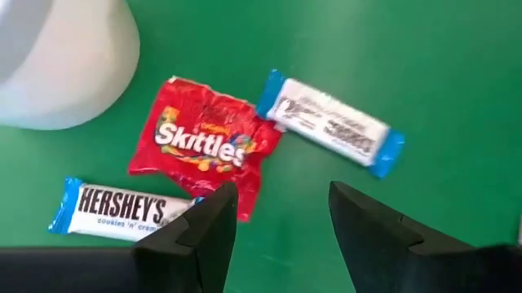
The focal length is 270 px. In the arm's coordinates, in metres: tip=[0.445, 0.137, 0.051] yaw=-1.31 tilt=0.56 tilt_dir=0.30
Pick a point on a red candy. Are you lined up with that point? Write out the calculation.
Red candy: at (204, 147)
Spot straight below the gripper: (281, 197)
Error right in the picture ≈ -0.047 m
Error up in the picture ≈ 0.030 m
Picture right, in the arm's axes = (cos(yaw), sin(yaw)) = (cos(-1.31), sin(-1.31)) = (0.258, -0.966)
Picture up, in the arm's axes = (-sin(yaw), cos(yaw)) = (0.966, 0.258)
Move = error right * picture right + error up * picture up = -0.047 * (0.258, -0.966) + 0.030 * (0.966, 0.258) = (0.017, 0.053) m
New position = tip + move = (0.445, 0.137) + (0.017, 0.053) = (0.462, 0.190) m
Length of the move = sqrt(0.017^2 + 0.053^2) = 0.056 m
Lined up (within 0.02 m)? 0.056 >= 0.02, so no
